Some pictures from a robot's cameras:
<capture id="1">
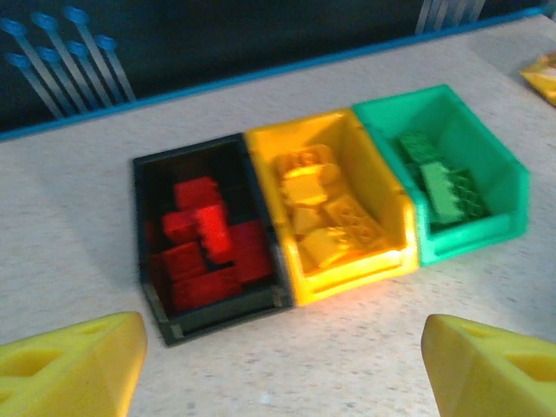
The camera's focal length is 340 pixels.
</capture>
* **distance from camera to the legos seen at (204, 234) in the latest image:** 0.32m.
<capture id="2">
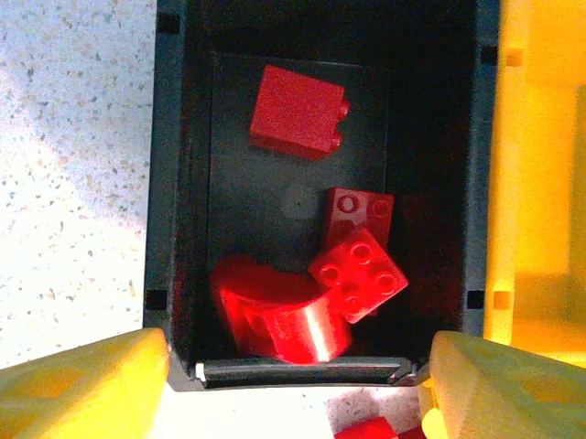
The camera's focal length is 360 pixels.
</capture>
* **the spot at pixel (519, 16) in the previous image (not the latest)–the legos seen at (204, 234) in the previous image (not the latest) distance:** 0.70m.
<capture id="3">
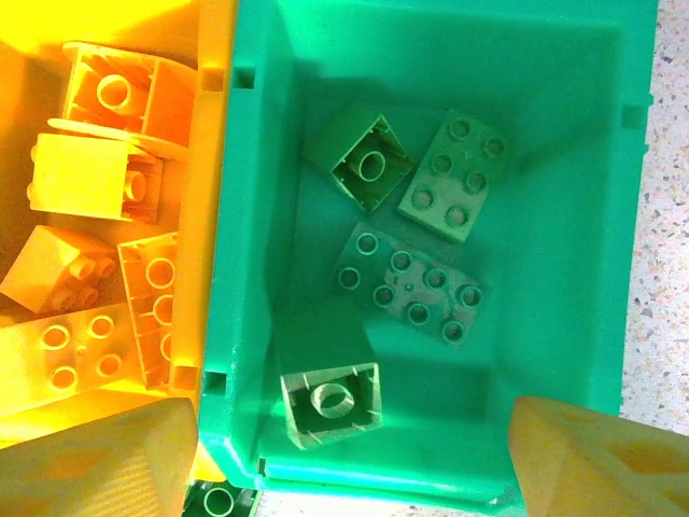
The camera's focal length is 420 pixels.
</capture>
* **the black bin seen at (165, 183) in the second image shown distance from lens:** 0.12m.
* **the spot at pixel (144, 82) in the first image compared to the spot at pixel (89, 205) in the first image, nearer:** The spot at pixel (89, 205) in the first image.
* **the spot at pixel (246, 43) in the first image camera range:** 0.52m.
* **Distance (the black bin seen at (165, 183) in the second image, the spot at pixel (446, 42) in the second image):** 0.12m.
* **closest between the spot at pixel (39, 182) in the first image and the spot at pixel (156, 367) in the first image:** The spot at pixel (156, 367) in the first image.
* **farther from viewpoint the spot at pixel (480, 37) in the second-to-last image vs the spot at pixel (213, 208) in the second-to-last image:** The spot at pixel (213, 208) in the second-to-last image.
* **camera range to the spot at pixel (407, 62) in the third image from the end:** 0.54m.
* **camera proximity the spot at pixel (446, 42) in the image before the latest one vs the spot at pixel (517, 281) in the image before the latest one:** The spot at pixel (446, 42) in the image before the latest one.
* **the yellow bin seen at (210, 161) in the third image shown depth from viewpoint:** 0.12m.
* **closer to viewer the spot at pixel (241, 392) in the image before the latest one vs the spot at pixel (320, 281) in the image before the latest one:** The spot at pixel (320, 281) in the image before the latest one.
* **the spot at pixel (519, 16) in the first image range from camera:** 0.61m.
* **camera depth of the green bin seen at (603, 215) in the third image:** 0.12m.
